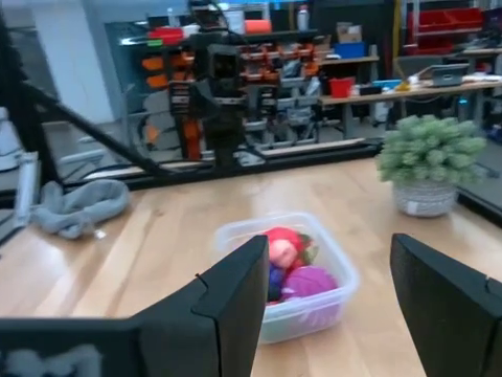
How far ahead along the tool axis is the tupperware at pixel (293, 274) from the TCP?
around 16.9 cm

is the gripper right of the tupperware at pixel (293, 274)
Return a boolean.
true

